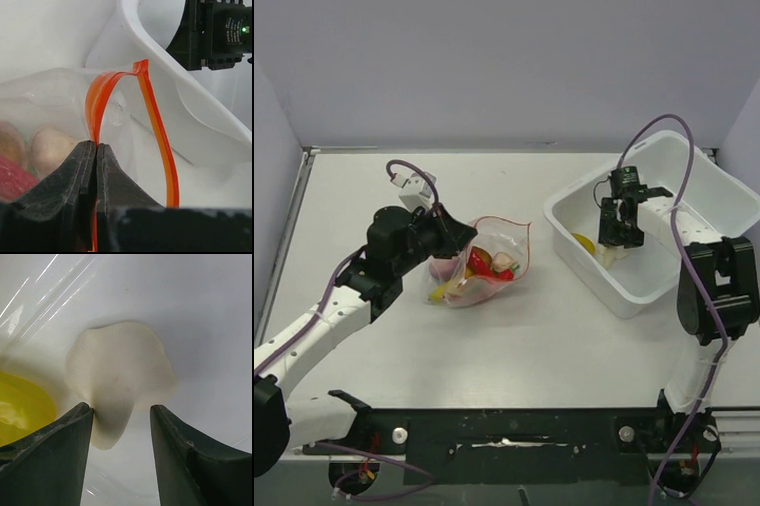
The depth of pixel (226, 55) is 402 millimeters.
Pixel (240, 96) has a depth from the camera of 581 millimeters.
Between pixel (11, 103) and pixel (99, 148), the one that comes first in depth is pixel (99, 148).
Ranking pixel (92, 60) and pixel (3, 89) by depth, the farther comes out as pixel (92, 60).
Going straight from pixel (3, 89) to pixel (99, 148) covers 258 millimeters.
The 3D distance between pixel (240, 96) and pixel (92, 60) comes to 312 millimeters.
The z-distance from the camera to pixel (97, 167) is 111 millimeters.
